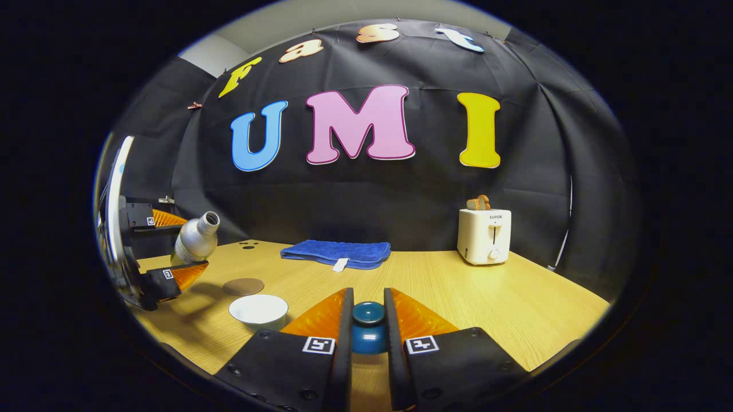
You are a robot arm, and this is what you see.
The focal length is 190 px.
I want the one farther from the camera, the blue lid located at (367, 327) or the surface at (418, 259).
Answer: the surface at (418, 259)
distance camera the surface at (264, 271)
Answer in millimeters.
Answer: 433 mm
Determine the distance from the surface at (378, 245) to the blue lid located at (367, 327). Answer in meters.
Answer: 0.547 m
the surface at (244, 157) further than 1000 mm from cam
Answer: no
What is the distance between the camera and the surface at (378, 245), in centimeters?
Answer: 63.9 cm
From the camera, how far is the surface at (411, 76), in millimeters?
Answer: 473 mm
